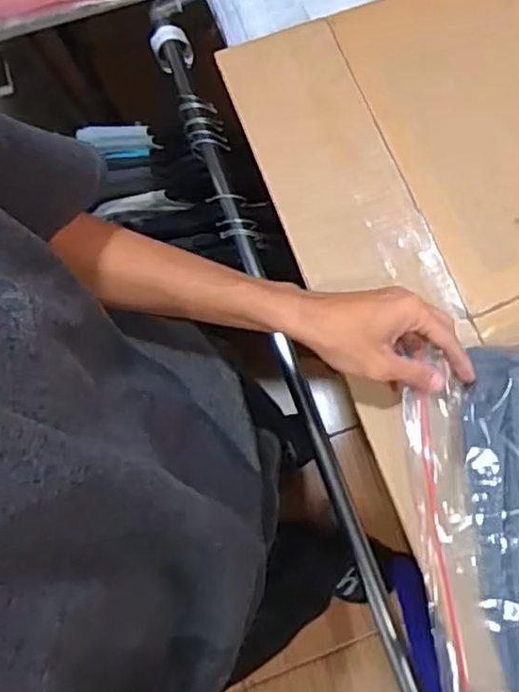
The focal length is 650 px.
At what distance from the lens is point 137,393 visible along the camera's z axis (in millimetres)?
484

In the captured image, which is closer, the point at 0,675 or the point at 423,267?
the point at 0,675

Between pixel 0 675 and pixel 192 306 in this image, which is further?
pixel 192 306

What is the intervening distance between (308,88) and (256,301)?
26.8 cm

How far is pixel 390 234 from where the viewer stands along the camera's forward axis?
60.8 cm

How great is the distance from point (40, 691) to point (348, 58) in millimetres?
580

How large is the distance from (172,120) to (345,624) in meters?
1.131

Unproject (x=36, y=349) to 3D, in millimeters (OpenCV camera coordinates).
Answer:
(-99, -2, 324)

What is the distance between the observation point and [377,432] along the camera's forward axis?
0.578m

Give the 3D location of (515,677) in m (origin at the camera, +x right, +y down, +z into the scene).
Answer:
(0.192, 0.240, 0.512)

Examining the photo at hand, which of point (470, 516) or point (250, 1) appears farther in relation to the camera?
point (250, 1)

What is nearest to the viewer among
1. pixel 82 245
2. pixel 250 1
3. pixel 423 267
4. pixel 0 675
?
pixel 0 675

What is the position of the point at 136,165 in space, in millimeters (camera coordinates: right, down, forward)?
(-177, -268, 960)

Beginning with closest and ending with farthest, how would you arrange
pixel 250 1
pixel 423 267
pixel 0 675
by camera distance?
pixel 0 675, pixel 423 267, pixel 250 1

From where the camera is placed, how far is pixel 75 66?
109.5 cm

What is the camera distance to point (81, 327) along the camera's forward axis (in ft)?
1.315

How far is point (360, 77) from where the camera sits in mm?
643

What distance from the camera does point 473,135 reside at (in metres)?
0.617

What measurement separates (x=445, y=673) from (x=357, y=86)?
0.524 m

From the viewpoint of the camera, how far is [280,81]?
25.56 inches

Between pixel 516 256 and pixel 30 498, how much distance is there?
46.4cm

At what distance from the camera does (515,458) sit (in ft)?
1.715

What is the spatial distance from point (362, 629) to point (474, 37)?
129.9 centimetres
